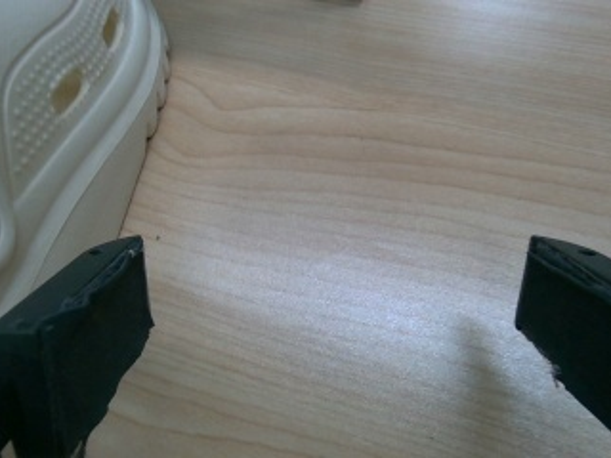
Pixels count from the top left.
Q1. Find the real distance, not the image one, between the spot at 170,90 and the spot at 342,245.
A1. Approximately 10.1 centimetres

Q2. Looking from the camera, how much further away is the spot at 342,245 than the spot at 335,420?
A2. Approximately 2.3 centimetres

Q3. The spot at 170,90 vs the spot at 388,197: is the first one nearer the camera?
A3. Nope

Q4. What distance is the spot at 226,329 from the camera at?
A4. Approximately 12.5 centimetres

